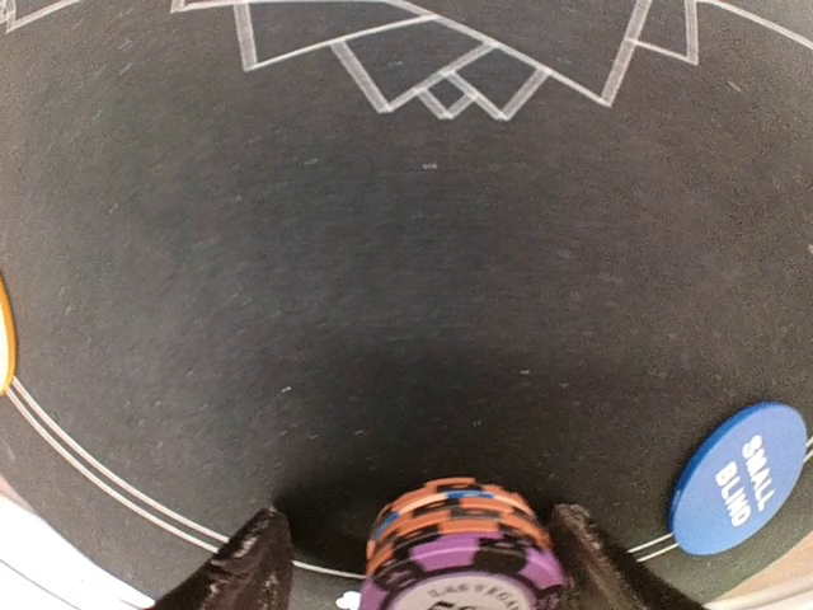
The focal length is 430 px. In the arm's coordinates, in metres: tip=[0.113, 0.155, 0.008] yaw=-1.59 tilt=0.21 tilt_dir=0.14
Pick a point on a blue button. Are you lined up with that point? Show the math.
Blue button: at (741, 477)
Where the gripper would land: (419, 531)
Error right in the image: about 0.086 m
Error up in the image: about 0.008 m
Image right, in the arm's axes = (cos(yaw), sin(yaw)) = (cos(-1.59), sin(-1.59)) = (-0.019, -1.000)
Image up, in the arm's axes = (-sin(yaw), cos(yaw)) = (1.000, -0.019)
Move = error right * image right + error up * image up = 0.086 * (-0.019, -1.000) + 0.008 * (1.000, -0.019) = (0.006, -0.086) m
Goal = tip + move = (0.113, 0.155) + (0.006, -0.086) = (0.119, 0.069) m
Distance to move = sqrt(0.006^2 + (-0.086)^2) = 0.086 m
Lined up (within 0.02 m)? 0.086 >= 0.02, so no
